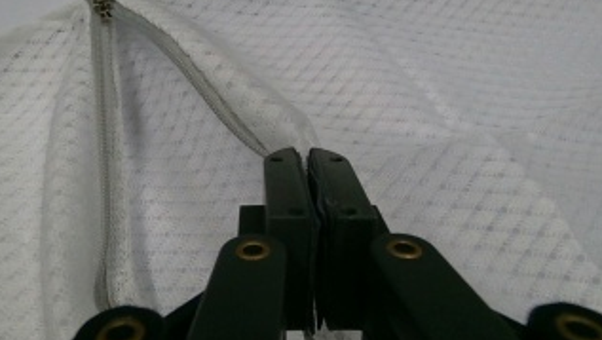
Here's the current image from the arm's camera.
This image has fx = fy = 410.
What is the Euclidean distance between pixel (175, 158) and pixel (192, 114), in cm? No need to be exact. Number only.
2
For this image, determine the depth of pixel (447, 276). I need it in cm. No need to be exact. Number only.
7
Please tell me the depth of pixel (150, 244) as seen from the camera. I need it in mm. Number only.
131
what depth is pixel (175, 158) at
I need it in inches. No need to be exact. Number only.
6
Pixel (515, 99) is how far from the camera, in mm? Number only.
191
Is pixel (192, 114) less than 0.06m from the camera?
no
